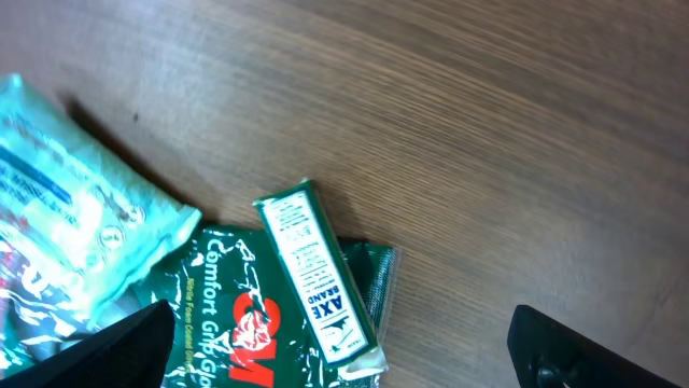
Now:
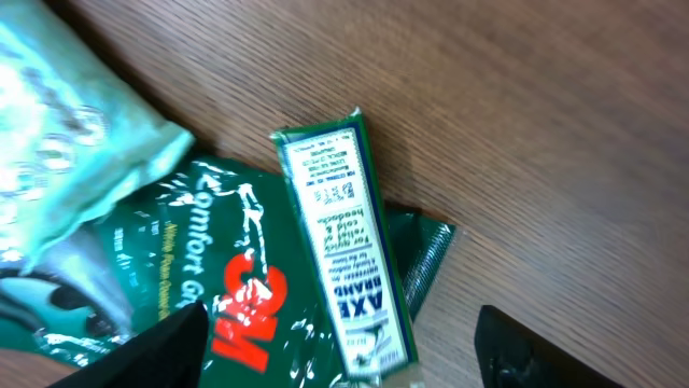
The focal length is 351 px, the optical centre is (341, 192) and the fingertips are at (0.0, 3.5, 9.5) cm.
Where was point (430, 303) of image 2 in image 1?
[389, 309]
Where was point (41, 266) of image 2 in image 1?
[97, 325]
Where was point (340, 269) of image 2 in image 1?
[309, 284]
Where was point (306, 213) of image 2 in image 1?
[281, 250]
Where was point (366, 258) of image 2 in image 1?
[325, 274]
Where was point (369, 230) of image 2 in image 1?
[325, 254]
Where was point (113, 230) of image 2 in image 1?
[148, 292]
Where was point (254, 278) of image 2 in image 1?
[254, 310]
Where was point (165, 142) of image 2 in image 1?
[183, 220]
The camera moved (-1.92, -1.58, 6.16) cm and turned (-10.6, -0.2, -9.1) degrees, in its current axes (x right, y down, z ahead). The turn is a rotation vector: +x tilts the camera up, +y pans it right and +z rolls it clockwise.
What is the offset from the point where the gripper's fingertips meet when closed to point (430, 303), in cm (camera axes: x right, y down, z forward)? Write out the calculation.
In image 1: (389, 309)
Lens distortion: small
Without the rotation = (389, 309) rotated by (10.6, 0.2, 9.1) degrees = (375, 246)
Parallax in y = 246 − 303 = -57 px
Pixels from centre = 246 − 192 = 54 px
Depth = (focal length × move down − pixels from centre × move ahead) ÷ parallax = (351 × (-1.58) − 54 × 6.16) ÷ (-57) = (-554.58 − 332.64) ÷ (-57) = -887.22 ÷ (-57) = 15.6 cm
Right of the camera = (x − centre x) × depth ÷ focal length = (430 − 341) × 15.6 ÷ 351 = 4.0 cm
Down from the camera = (y − centre y) × depth ÷ focal length = (303 − 192) × 15.6 ÷ 351 = 4.9 cm
From the fingertips = (right, down, depth) − fingertips = (4.0, 4.9, 15.6) − (0.0, 3.5, 9.5) = (4.0, 1.4, 6.1) cm
If I closed now, would that point be between the fingertips? no
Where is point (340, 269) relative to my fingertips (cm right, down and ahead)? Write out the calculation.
In image 1: (309, 284)
Lens distortion: small
Without the rotation = (309, 284) rotated by (10.6, 0.2, 9.1) degrees = (302, 211)
Parallax in y = 211 − 269 = -58 px
Pixels from centre = 211 − 192 = 19 px
Depth = (focal length × move down − pixels from centre × move ahead) ÷ parallax = (351 × (-1.58) − 19 × 6.16) ÷ (-58) = (-554.58 − 117.04) ÷ (-58) = -671.62 ÷ (-58) = 11.6 cm
Right of the camera = (x − centre x) × depth ÷ focal length = (340 − 341) × 11.6 ÷ 351 = 0.0 cm
Down from the camera = (y − centre y) × depth ÷ focal length = (269 − 192) × 11.6 ÷ 351 = 2.5 cm
From the fingertips = (right, down, depth) − fingertips = (0.0, 2.5, 11.6) − (0.0, 3.5, 9.5) = (0.0, -1.0, 2.1) cm
If I closed now, would that point be between the fingertips? no
